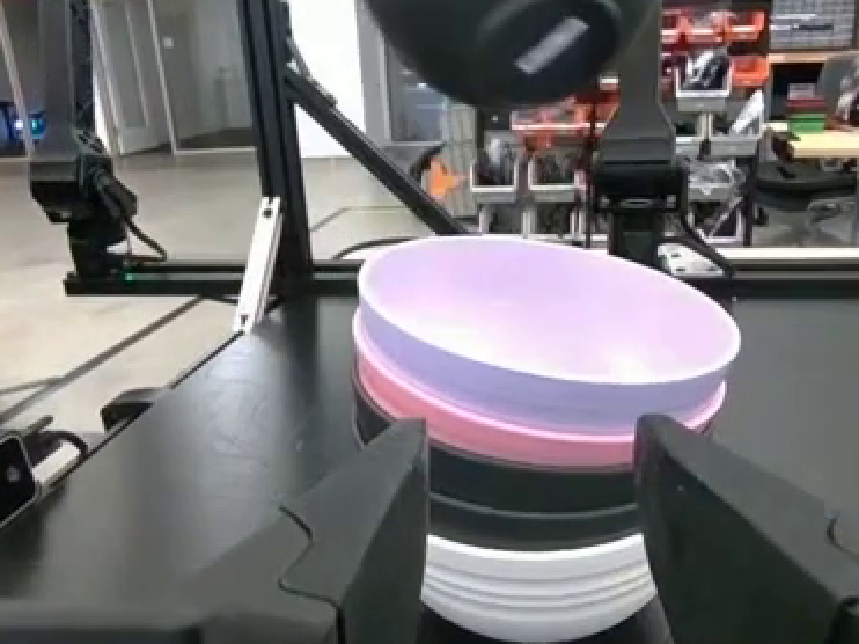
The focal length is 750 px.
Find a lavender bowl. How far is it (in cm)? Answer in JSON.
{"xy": [549, 334], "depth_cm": 35.7}
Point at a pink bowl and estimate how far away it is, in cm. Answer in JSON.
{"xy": [492, 438], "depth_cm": 25.2}
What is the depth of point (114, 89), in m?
4.99
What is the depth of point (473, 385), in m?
0.25
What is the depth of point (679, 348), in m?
0.32
